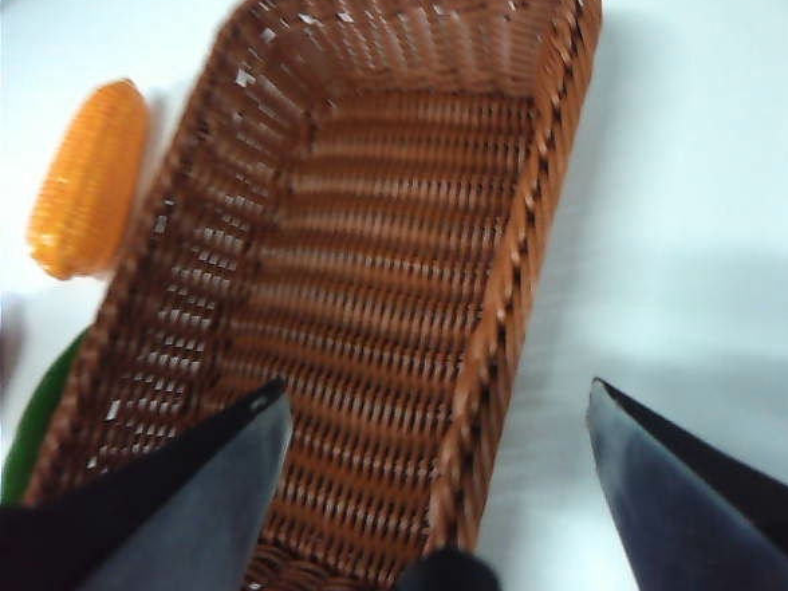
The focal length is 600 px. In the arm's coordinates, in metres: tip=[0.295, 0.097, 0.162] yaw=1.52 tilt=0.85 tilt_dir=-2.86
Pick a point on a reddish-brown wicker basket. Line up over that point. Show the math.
Reddish-brown wicker basket: pixel (390, 282)
Where the gripper would land: (556, 484)
Error right in the picture ≈ -0.068 m
Error up in the picture ≈ 0.090 m
Picture right, in the arm's axes = (cos(yaw), sin(yaw)) = (cos(1.52), sin(1.52)) = (0.051, 0.999)
Picture up, in the arm's axes = (-sin(yaw), cos(yaw)) = (-0.999, 0.051)
Move = error right · picture right + error up · picture up = -0.068 · (0.051, 0.999) + 0.090 · (-0.999, 0.051) = (-0.093, -0.063) m
Target = tip + move = (0.295, 0.097) + (-0.093, -0.063) = (0.202, 0.034) m
Distance to move = √((-0.093)² + (-0.063)²) = 0.112 m
Lined up before the move (within 0.02 m)? 0.112 ≥ 0.02, so no
